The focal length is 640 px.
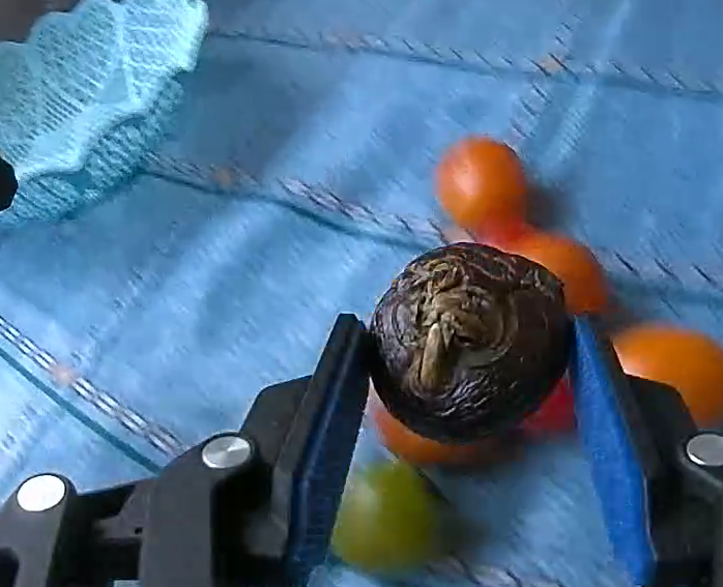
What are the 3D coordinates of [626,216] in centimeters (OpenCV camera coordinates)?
(10.7, -2.9, 24.3)

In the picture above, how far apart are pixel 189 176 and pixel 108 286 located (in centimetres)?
7.5

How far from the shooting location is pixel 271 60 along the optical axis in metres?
0.377

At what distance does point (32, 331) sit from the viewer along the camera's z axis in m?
0.276

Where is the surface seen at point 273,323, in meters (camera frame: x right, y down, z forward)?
(-0.035, 0.012, 0.253)

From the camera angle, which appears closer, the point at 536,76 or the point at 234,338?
the point at 234,338

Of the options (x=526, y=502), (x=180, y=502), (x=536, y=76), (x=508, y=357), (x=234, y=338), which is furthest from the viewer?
(x=536, y=76)

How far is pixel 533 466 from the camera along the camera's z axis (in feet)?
0.630

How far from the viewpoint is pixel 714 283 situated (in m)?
0.212

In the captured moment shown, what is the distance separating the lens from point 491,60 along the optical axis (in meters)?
0.331

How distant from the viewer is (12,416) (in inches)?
9.71

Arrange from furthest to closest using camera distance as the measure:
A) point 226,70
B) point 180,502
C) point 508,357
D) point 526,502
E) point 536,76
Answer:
point 226,70
point 536,76
point 526,502
point 508,357
point 180,502

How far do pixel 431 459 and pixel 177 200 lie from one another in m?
0.192

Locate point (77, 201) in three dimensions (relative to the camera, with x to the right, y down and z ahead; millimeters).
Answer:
(-140, -39, 288)

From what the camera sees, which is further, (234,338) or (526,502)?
(234,338)

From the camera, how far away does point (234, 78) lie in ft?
1.229

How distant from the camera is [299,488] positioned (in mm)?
82

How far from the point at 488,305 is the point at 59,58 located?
0.406 meters

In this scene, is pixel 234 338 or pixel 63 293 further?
pixel 63 293

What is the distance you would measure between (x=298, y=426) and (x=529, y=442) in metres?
0.126

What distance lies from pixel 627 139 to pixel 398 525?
20.4cm

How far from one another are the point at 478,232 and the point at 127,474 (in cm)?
16.5

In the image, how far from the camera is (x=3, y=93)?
15.02 inches
